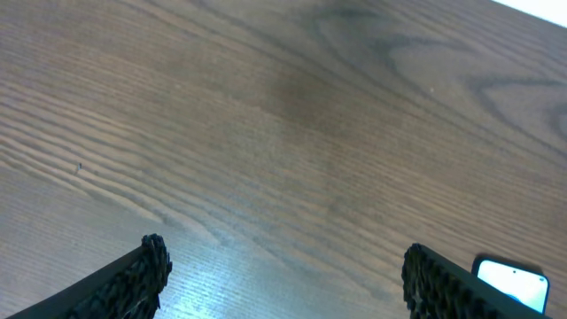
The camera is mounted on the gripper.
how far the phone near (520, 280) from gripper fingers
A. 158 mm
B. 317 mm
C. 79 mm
B.
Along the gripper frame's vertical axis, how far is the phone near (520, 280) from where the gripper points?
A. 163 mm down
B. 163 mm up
A.
